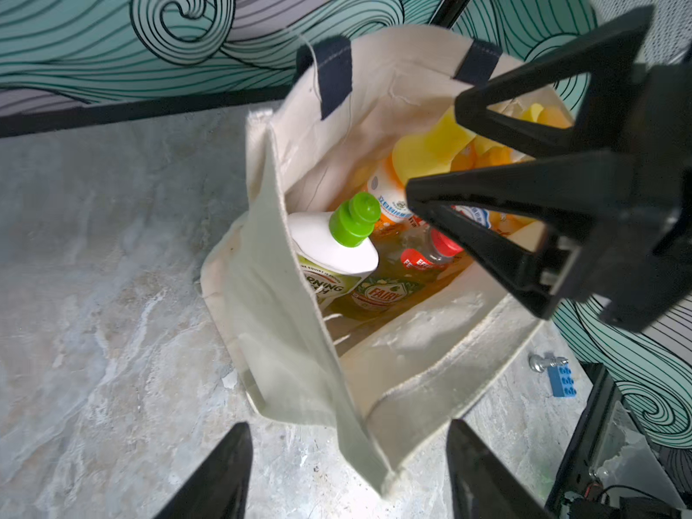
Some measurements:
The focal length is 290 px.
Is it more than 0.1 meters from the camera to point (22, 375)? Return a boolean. true
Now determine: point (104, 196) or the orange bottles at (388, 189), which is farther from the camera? I think point (104, 196).
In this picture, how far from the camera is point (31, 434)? Looks like 0.233 meters.
